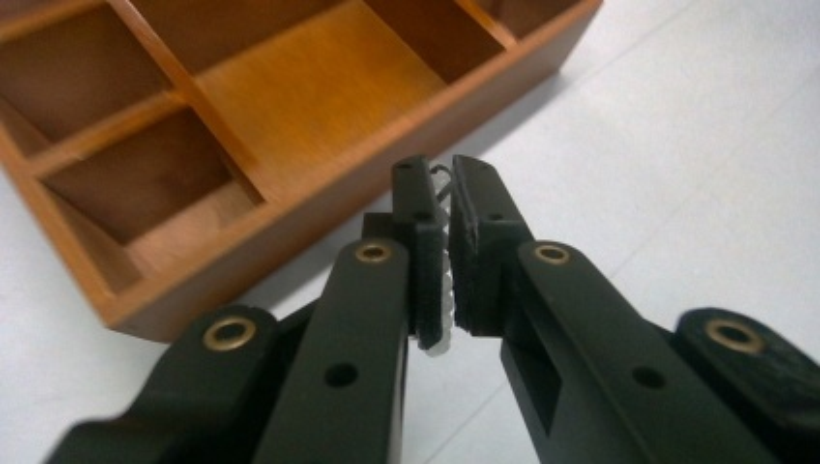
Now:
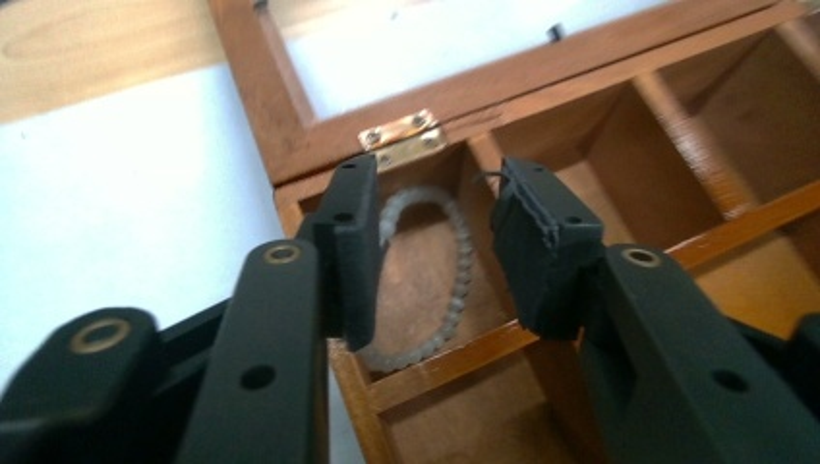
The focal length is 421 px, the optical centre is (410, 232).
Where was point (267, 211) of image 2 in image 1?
out of view
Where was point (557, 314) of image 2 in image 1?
on the gripper
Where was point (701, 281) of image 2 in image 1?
[298, 28]
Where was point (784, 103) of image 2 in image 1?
out of view
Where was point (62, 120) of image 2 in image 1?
out of view
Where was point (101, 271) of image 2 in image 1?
out of view
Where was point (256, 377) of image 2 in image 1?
on the gripper
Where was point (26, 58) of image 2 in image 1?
out of view
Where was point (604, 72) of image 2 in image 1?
out of view
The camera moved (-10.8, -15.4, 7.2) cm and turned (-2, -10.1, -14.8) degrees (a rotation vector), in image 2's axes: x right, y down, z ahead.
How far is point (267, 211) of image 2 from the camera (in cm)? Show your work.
In image 1: out of view, so can't triangulate
Depth ≈ 17.4 cm
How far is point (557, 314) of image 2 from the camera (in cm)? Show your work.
In image 1: it moves with the camera, so can't triangulate
Depth ≈ 8.4 cm
